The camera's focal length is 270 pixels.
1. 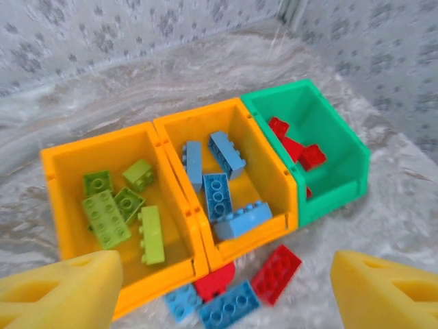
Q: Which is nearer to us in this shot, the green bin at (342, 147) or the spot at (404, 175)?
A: the green bin at (342, 147)
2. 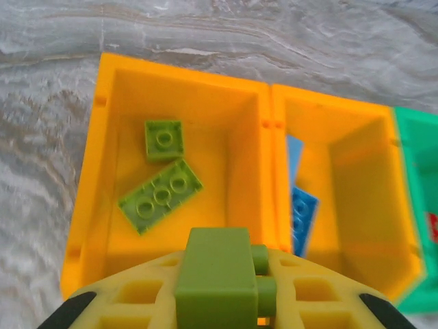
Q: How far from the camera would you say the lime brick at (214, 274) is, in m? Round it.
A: 0.07 meters
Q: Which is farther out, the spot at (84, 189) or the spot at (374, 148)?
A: the spot at (374, 148)
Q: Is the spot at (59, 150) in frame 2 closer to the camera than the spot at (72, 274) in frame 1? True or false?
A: false
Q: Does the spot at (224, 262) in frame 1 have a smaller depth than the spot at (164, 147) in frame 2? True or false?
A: false
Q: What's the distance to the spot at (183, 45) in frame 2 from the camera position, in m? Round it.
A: 0.28 meters
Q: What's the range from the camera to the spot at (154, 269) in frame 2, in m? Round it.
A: 0.07 meters
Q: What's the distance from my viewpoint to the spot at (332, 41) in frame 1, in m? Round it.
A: 0.60 meters
